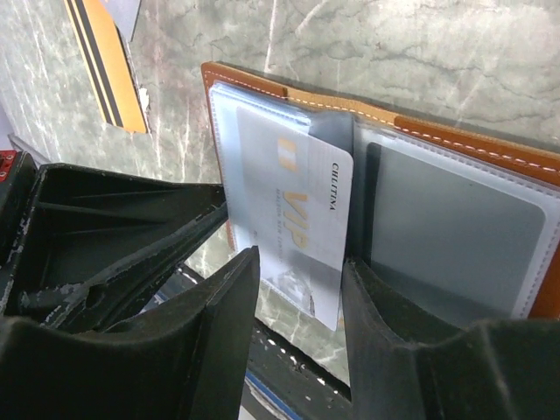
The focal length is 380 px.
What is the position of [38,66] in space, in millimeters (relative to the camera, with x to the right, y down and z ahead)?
(-231, -138, 383)

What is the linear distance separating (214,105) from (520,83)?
0.106 m

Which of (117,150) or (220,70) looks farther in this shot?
(117,150)

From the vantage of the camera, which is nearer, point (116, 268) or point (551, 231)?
point (551, 231)

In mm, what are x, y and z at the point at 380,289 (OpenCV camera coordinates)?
(26, 21, 97)

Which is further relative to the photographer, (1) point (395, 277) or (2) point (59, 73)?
(2) point (59, 73)

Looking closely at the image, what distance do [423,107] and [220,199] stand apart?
107 millimetres

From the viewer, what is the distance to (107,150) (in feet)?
1.088

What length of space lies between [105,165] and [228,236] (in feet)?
0.612

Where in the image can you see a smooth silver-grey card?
(303, 219)

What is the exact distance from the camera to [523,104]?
3.37 inches

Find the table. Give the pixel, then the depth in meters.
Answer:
[460,53], 0.092 meters

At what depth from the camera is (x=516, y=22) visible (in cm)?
8.0

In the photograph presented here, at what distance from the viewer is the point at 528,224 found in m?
0.088

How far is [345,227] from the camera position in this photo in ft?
0.418

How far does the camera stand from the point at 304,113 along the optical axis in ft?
0.400

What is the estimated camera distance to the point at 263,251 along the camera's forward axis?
0.569 feet

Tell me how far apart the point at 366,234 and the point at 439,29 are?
6.9cm

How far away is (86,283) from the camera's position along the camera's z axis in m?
0.133
